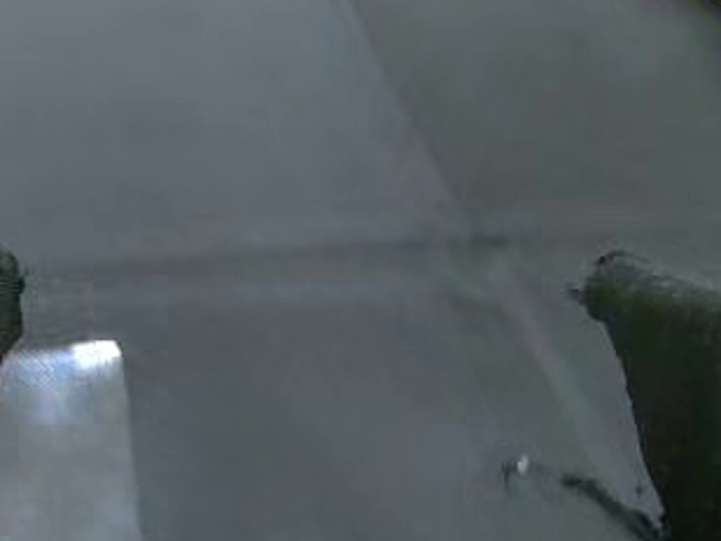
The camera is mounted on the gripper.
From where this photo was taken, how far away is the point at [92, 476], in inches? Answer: Around 6.9 in.
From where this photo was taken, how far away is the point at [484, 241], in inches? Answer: Around 9.5 in.
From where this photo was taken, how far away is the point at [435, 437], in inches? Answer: Around 7.8 in.
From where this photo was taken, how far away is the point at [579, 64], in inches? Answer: Around 12.1 in.
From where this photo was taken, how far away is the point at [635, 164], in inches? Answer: Around 10.9 in.
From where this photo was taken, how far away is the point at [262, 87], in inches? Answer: Around 10.5 in.
